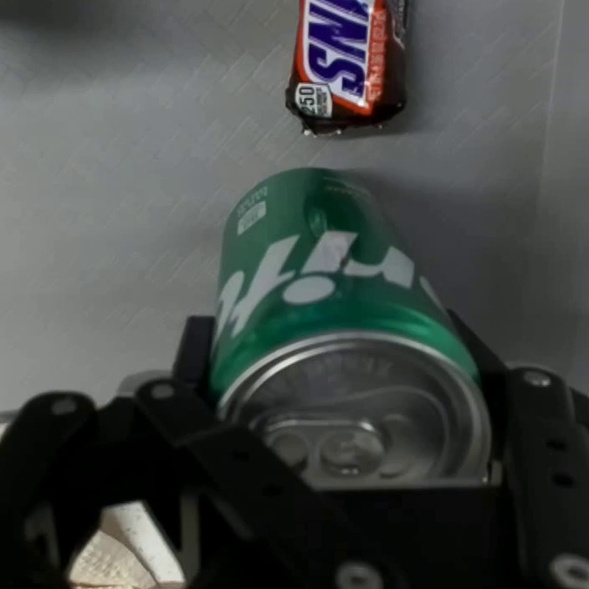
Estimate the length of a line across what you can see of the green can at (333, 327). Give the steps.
Actual size ≈ 5.1 cm
Opposite edges: (216, 333), (450, 323)
Size in the image = √((450 - 216)² + (333 - 323)²) = 234 px
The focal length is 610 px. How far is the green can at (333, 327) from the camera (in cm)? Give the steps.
Distance = focal length × actual size / size in the image = 610 × 5.1 / 234 = 13.3 cm
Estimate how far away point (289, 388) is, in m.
0.126
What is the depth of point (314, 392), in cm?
12.6
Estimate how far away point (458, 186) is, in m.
0.207
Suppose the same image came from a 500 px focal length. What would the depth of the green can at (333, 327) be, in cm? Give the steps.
Distance = focal length × actual size / size in the image = 500 × 5.1 / 234 = 10.9 cm
